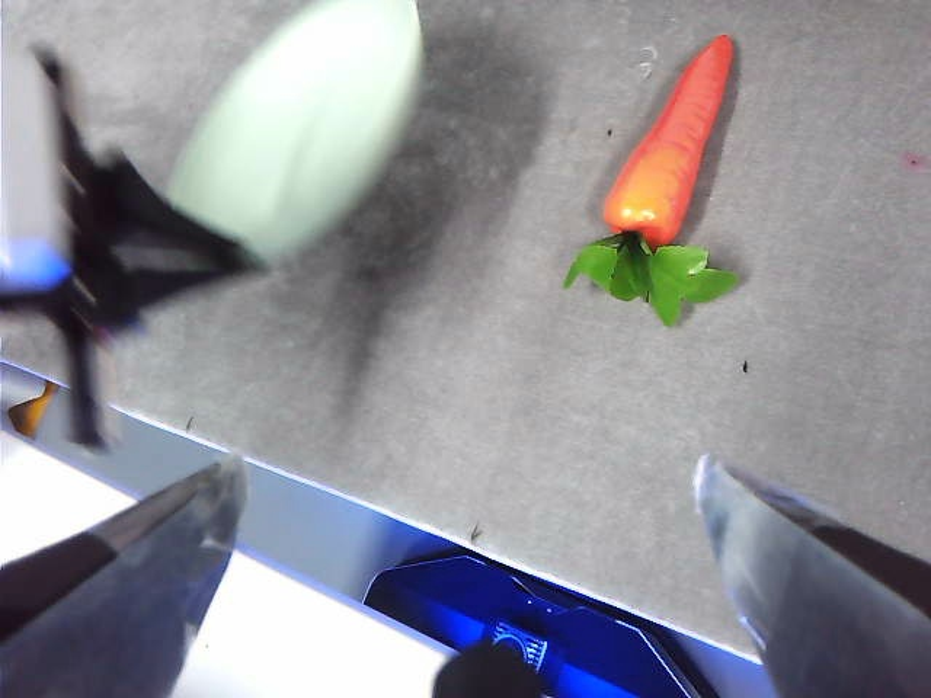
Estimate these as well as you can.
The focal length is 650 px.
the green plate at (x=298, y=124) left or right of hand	left
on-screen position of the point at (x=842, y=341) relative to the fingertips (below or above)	above
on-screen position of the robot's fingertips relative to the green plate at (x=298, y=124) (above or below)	below
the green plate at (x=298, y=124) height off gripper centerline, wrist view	up: 0.055 metres
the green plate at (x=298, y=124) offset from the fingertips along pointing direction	0.289 metres
